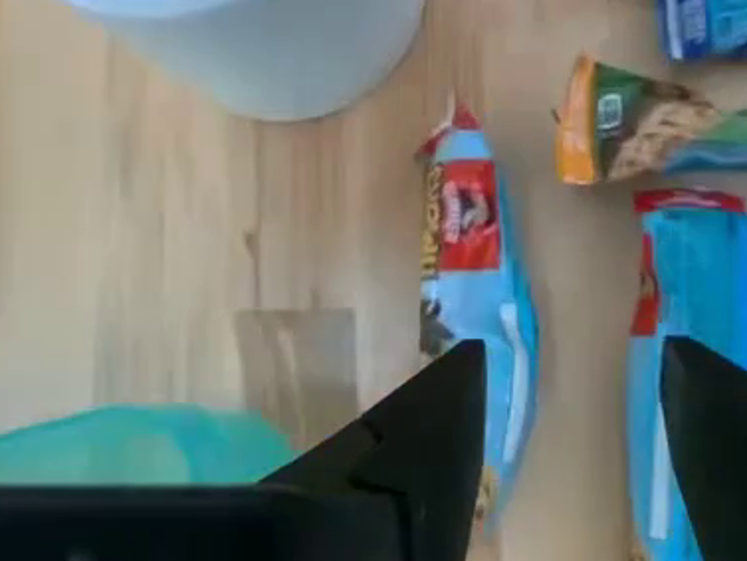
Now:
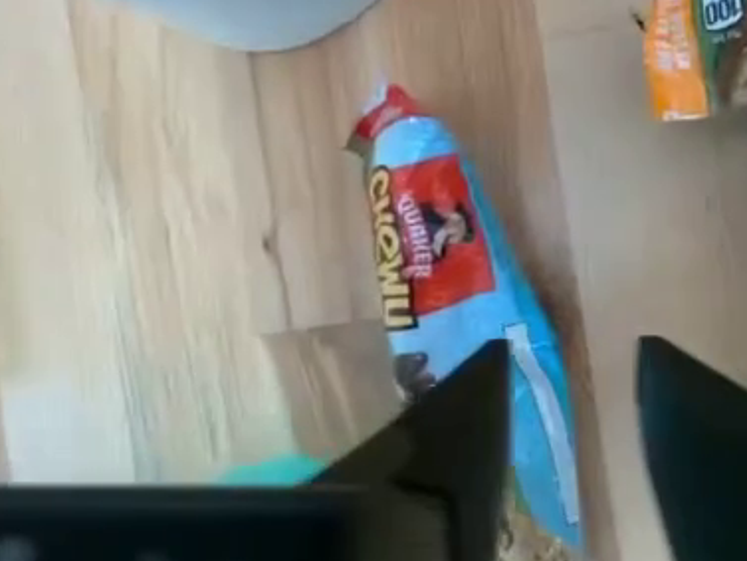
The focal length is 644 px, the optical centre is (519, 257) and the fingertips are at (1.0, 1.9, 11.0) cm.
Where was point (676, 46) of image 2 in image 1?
[577, 136]
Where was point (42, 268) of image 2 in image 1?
[39, 238]
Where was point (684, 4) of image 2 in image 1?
[586, 109]
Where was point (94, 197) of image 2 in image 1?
[103, 189]
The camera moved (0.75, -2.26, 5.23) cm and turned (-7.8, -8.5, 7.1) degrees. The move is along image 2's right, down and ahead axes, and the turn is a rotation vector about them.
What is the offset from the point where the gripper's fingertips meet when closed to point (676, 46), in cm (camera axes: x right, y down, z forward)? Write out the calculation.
Same point in image 1: (577, 136)
Lens distortion: small
Corrected for the turn = (577, 136) rotated by (7.8, 8.5, -7.1) degrees = (657, 25)
Parallax in y = 25 - 46 = -21 px
Pixels from centre = 25 - 257 = -232 px
Depth = (focal length · move down - pixels from centre · move ahead) / parallax = (644 · (-2.26) - (-232) · 5.23) / (-21) = (-1455.44 - (-1213.36)) / (-21) = -242.08 / (-21) = 11.5 cm
Right of the camera = (x - centre x) · depth / focal length = (676 - 519) · 11.5 / 644 = 2.8 cm
Down from the camera = (y - centre y) · depth / focal length = (46 - 257) · 11.5 / 644 = -3.8 cm
From the fingertips = (right, down, depth) - fingertips = (2.8, -3.8, 11.5) - (1.0, 1.9, 11.0) = (1.8, -5.7, 0.5) cm
Is that point where the fingertips would close? no
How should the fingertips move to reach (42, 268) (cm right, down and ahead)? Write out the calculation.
Same point in image 1: (39, 238)
Lens distortion: small
Corrected for the turn = (39, 238) rotated by (7.8, 8.5, -7.1) degrees = (167, 205)
Parallax in x = 167 - 42 = 125 px
Pixels from centre = 167 - 519 = -352 px
Depth = (focal length · move right - pixels from centre · move ahead) / parallax = (644 · 0.75 - (-352) · 5.23) / 125 = (483 - (-1840.96)) / 125 = 2323.96 / 125 = 18.6 cm
Right of the camera ≈ -14.0 cm
Down from the camera ≈ 0.3 cm
From the fingertips = (right, down, depth) - fingertips = (-14.0, 0.3, 18.6) - (1.0, 1.9, 11.0) = (-15.0, -1.6, 7.6) cm
Is that point where the fingertips would close? no
